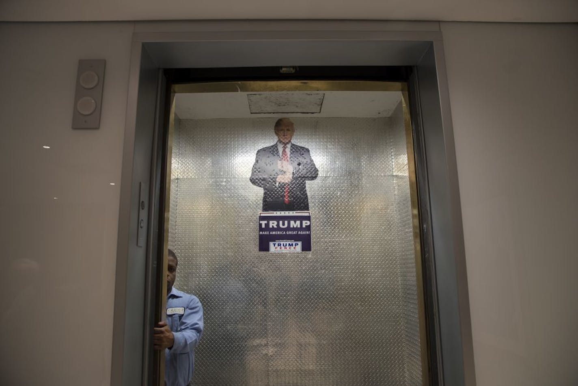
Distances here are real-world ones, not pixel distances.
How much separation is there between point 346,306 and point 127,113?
1485 millimetres

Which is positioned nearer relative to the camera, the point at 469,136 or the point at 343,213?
the point at 469,136

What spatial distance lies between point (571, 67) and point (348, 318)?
5.53ft

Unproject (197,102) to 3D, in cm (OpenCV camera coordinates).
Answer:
(-55, -54, 204)

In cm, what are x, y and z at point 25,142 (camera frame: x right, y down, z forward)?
(-118, -22, 152)

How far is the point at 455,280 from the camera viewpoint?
1.45m

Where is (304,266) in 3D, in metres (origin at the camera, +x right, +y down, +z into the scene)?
(0.09, 0.41, 1.91)

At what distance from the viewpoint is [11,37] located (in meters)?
1.62

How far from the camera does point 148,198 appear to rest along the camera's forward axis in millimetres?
1663

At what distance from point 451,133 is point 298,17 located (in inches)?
35.3

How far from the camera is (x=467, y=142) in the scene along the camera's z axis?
1.56 meters

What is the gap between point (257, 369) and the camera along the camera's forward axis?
187 centimetres

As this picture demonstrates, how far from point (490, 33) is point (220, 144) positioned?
153cm

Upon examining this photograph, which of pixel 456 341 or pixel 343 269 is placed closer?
pixel 456 341

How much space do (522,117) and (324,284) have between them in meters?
1.29

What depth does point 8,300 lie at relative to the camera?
4.66 feet

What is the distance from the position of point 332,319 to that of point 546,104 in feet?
4.98

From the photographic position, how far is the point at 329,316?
1886 millimetres

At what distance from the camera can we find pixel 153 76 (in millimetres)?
1769

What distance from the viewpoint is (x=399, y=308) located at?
6.18 feet

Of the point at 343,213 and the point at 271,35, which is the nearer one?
the point at 271,35
